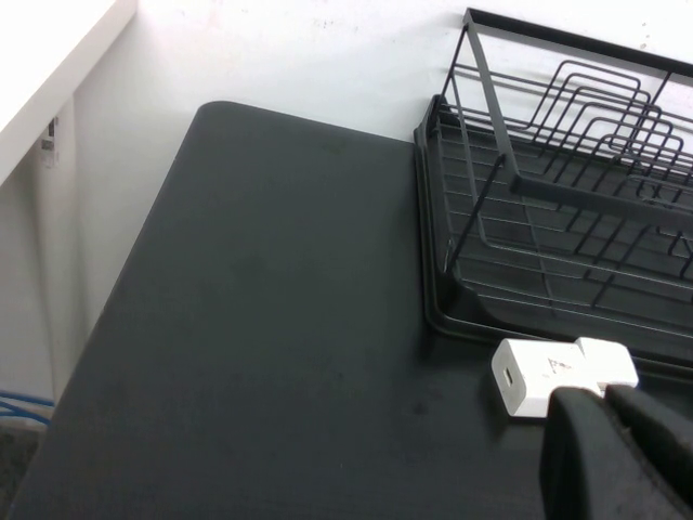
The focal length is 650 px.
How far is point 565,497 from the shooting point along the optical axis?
0.327ft

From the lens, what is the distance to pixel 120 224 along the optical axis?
0.869 meters

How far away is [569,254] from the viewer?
0.594 meters

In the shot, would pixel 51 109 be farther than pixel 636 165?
No

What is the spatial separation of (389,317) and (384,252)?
8.1 centimetres

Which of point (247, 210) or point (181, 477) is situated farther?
point (247, 210)

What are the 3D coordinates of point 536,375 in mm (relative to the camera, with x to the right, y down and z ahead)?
(128, 71, 435)

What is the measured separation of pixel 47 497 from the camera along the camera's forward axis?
0.322 metres

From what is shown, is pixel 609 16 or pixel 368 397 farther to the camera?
pixel 609 16

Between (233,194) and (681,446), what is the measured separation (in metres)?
0.510

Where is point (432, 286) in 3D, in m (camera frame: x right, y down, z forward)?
(0.070, 0.014, 0.512)

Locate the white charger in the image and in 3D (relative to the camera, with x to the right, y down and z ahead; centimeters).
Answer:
[541,374], at (13.2, 7.0, 43.7)

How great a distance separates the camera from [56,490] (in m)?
0.326

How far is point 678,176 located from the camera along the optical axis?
760 millimetres

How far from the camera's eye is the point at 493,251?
56.5 centimetres

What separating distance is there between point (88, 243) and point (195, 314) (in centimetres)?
51.8

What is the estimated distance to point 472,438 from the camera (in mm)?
417

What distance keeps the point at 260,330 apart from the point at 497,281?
20.3cm
